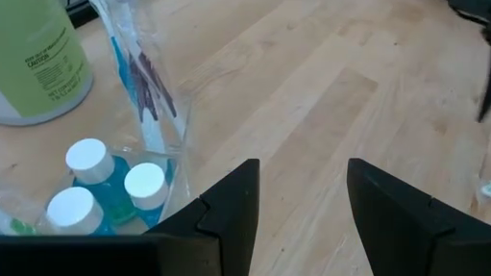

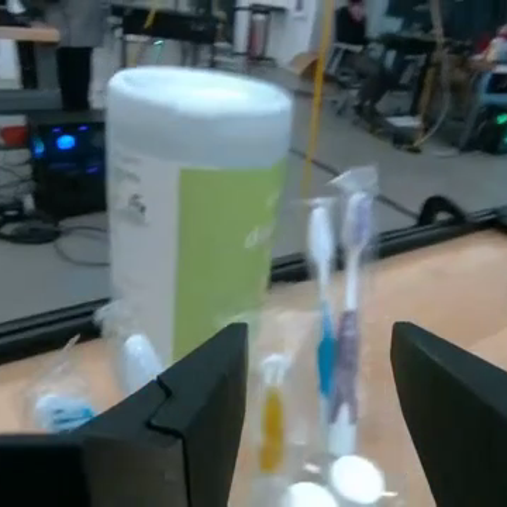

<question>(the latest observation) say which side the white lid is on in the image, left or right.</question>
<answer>Right.</answer>
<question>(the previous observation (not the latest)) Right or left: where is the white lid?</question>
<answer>Left.</answer>
